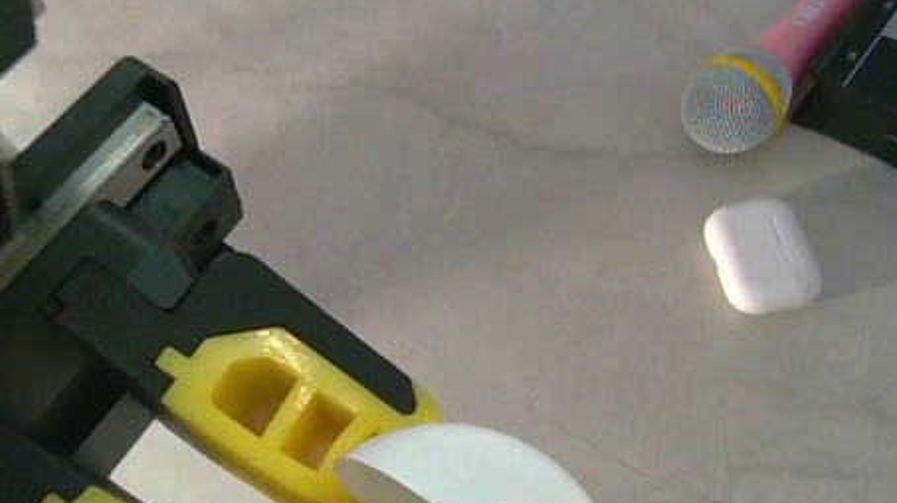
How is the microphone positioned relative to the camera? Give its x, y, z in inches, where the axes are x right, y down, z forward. (6.0, -3.2, 15.4)
